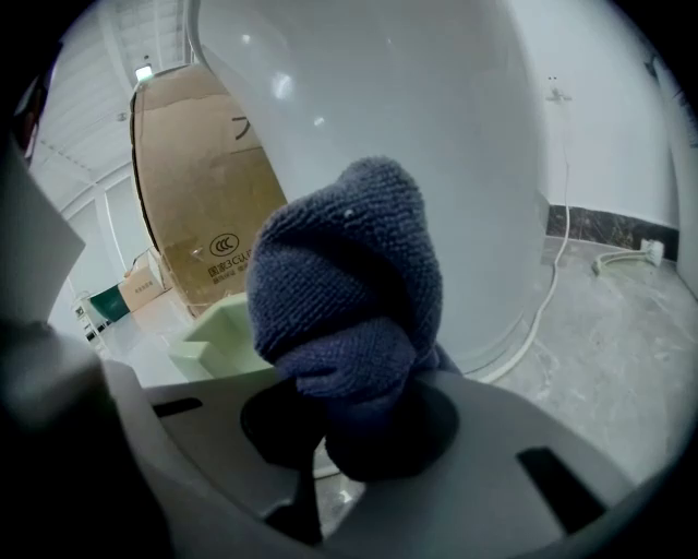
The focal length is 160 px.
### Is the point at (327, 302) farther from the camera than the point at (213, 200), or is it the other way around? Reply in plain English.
Looks like the point at (213, 200).

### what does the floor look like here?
it's a shiny, light grey floor with a marbled look.

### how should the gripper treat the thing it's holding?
keep a firm grip, it's soft and can be squeezed

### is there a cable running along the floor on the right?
yes, a white one

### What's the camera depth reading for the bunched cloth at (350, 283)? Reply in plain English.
The bunched cloth at (350, 283) sits about 6.4 cm away.

